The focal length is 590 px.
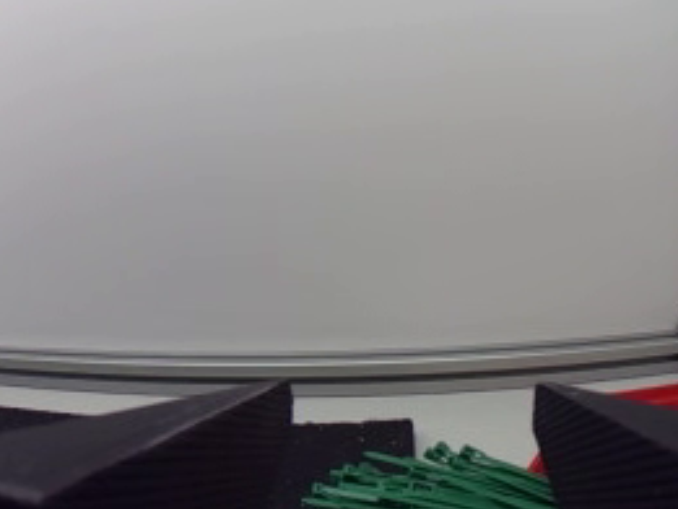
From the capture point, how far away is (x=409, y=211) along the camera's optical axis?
61.4cm

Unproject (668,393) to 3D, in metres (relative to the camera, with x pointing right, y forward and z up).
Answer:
(0.193, 0.304, -0.085)

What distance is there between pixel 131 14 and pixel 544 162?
48.2 centimetres

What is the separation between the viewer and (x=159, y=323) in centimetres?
67.3

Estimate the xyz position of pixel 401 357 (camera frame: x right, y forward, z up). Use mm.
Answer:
(65, 622, -110)

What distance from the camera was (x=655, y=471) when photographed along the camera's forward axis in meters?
0.06

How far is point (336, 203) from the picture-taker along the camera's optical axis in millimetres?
620

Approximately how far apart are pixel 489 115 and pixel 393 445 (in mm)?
340

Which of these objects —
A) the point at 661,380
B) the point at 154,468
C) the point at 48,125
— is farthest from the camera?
the point at 48,125

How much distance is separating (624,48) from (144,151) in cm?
53.5

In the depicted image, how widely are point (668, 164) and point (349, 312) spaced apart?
391mm

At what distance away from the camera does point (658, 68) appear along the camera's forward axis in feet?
1.80

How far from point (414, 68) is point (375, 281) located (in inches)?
9.00

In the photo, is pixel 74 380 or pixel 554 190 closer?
pixel 554 190

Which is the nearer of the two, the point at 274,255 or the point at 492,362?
the point at 492,362

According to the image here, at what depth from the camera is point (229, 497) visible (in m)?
0.09

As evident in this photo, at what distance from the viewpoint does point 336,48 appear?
0.58m

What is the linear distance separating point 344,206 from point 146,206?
0.736 ft

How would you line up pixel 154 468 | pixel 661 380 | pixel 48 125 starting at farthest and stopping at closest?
pixel 48 125
pixel 661 380
pixel 154 468

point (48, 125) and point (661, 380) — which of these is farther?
point (48, 125)

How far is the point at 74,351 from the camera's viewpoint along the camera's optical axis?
0.68 meters

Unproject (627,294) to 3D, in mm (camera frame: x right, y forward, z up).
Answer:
(322, 608, -47)

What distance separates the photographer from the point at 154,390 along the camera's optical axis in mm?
641
